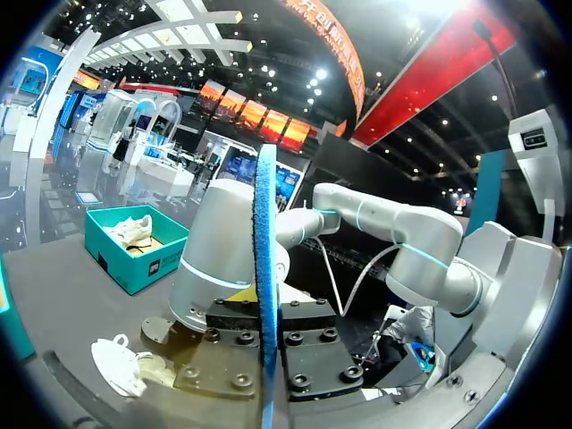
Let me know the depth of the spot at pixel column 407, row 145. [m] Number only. 4.45
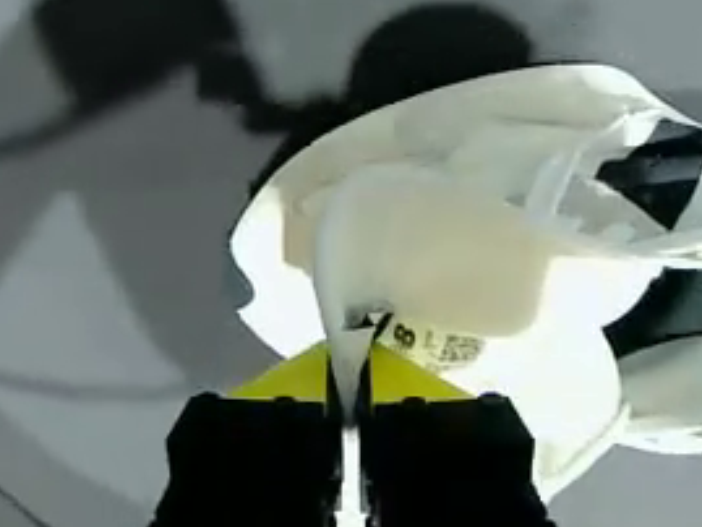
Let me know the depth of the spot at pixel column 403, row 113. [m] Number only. 0.17
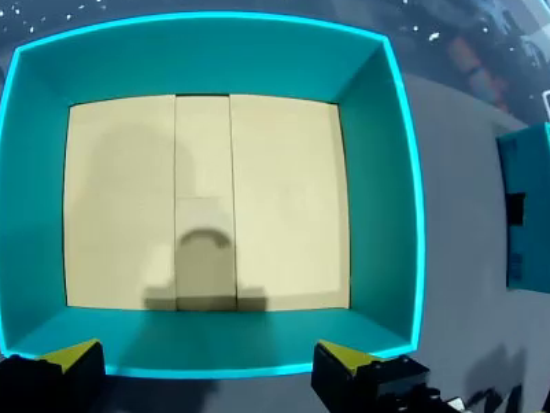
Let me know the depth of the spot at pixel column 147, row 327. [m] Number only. 0.25
